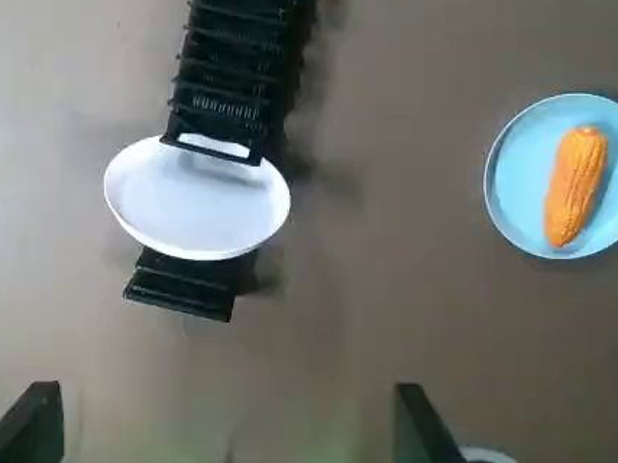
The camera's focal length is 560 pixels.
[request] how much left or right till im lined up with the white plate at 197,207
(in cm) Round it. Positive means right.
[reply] -6
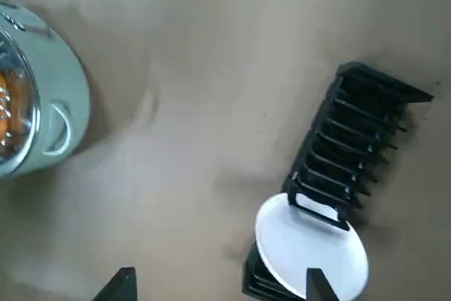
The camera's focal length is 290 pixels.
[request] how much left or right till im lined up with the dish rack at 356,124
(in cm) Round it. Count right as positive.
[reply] +19
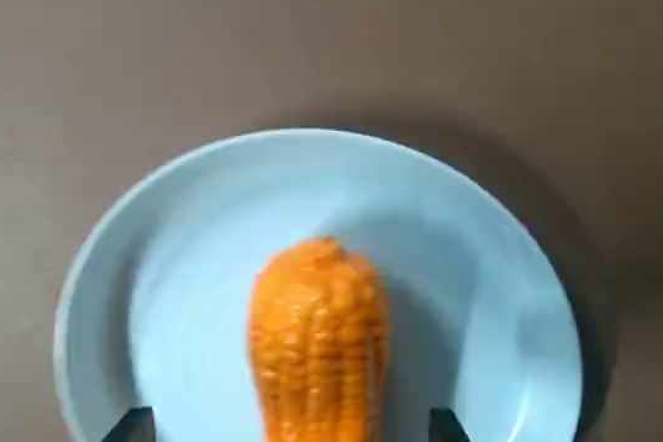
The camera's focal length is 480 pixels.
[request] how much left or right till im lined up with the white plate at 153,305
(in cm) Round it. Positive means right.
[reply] -6
